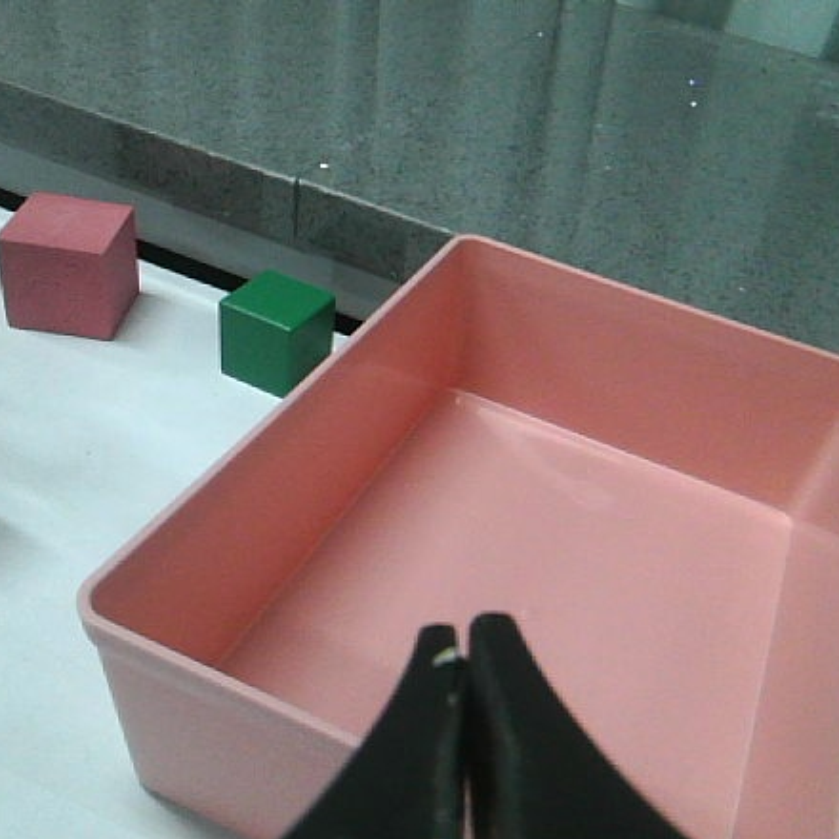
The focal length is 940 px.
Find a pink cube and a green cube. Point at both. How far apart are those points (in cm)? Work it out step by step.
Pink cube: pixel (69, 267), depth ≈ 54.0 cm
Green cube: pixel (277, 323), depth ≈ 52.6 cm
Difference in the image plane ≈ 12.5 cm
Depth difference = 54.0 - 52.6 = 1.4 cm
Straight-line distance = sqrt(difference in the image plane^2 + depth difference^2) = sqrt(12.5^2 + 1.4^2) = 12.6 cm
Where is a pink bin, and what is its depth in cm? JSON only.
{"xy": [572, 452], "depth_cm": 55.0}
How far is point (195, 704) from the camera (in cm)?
29.3
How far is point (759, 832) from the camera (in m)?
0.343
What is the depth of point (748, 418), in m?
0.516
